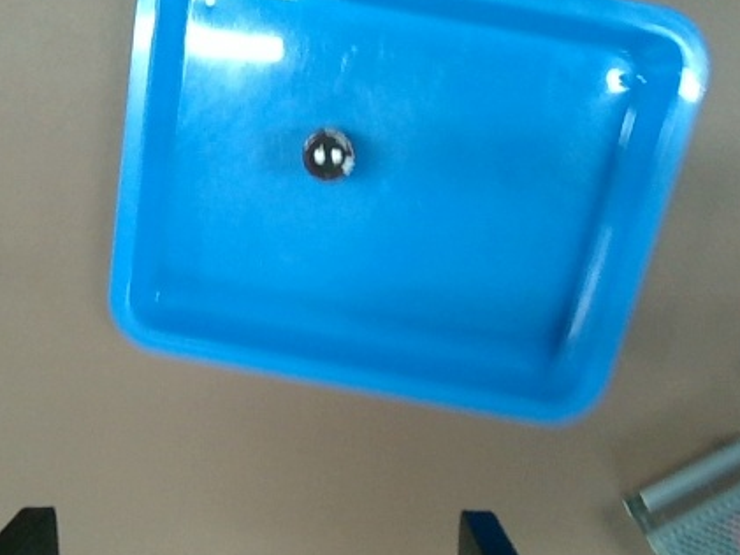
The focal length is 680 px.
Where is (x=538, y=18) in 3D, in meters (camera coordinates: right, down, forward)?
(0.097, -0.151, 0.411)

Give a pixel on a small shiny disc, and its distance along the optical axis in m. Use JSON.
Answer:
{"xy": [329, 153], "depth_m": 0.399}

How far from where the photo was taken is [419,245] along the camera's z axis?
0.46 meters

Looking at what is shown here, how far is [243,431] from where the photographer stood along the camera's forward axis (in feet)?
1.63

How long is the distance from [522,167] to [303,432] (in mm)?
242

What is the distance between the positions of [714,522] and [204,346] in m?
0.37

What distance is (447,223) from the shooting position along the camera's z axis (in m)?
0.46

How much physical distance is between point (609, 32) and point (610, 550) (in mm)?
376

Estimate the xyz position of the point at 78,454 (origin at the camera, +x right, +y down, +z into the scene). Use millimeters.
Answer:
(-223, 135, 496)

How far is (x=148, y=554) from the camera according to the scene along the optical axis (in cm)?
52.3

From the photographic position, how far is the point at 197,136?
0.44 m

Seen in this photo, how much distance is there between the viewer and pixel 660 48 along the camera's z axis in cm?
41.6

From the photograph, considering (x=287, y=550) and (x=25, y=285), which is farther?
(x=287, y=550)

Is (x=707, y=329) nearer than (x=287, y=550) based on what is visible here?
Yes

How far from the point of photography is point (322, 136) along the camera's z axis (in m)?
0.40

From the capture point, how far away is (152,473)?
1.651 feet

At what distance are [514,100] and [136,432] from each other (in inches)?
13.91
